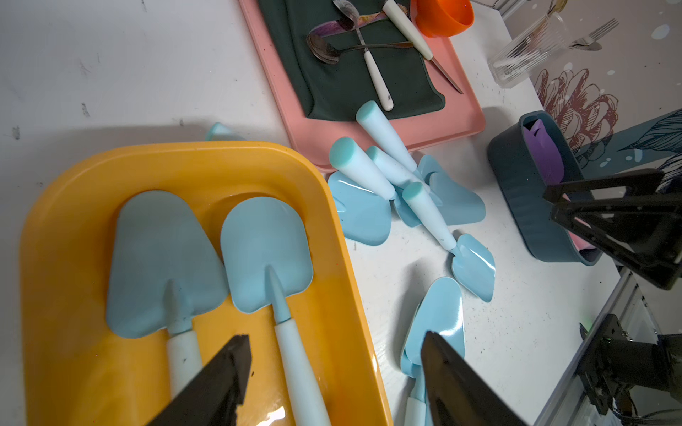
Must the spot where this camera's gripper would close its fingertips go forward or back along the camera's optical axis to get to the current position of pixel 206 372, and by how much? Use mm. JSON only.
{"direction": "back", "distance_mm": 23}

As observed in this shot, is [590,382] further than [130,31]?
Yes

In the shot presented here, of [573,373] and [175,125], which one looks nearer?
[175,125]

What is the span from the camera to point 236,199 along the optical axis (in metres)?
0.209

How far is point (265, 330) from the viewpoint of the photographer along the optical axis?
0.197 meters

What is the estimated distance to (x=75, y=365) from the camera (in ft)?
0.399

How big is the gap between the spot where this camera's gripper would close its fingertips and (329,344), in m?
0.127

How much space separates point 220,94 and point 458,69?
1.407 ft

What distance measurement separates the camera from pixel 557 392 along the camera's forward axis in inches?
13.92

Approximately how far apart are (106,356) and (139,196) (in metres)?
0.095

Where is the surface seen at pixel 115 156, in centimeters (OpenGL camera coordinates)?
(-12.2, 2.6, -13.2)

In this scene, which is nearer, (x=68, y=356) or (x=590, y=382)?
(x=68, y=356)

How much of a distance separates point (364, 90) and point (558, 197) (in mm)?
249

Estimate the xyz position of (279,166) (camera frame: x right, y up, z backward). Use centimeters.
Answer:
(-4.5, 3.0, -18.8)

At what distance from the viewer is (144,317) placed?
16.0cm

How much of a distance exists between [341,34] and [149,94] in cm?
24.4

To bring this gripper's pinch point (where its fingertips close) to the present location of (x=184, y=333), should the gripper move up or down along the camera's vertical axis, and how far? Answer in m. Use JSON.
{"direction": "down", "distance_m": 0.029}

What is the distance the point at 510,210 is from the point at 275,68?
1.404 ft

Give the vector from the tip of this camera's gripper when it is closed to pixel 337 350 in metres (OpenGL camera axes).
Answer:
(0.001, -0.058, -0.100)

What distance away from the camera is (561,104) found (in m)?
0.643

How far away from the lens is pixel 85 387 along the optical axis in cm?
12.5

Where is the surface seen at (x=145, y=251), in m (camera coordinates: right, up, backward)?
(-0.131, -0.028, -0.164)

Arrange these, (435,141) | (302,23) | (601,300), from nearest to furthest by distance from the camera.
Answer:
1. (302,23)
2. (435,141)
3. (601,300)

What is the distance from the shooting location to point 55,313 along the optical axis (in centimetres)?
11.4

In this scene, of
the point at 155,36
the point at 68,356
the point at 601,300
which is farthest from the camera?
the point at 601,300

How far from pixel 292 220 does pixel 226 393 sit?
145mm

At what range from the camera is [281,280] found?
20.1 centimetres
